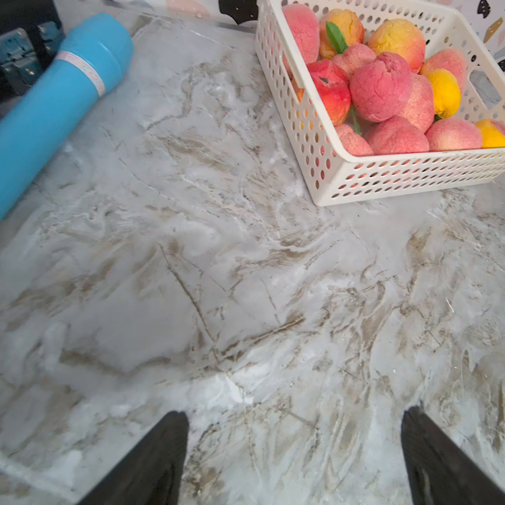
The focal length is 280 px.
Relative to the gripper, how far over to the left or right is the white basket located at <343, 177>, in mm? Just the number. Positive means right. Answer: 44
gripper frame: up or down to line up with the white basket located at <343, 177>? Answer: up
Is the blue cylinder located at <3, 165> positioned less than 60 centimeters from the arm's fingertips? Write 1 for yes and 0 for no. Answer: 1
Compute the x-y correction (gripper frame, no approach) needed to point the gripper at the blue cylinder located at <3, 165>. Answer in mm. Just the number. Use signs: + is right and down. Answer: -202, -56
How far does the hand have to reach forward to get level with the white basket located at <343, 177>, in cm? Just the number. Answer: 20.6
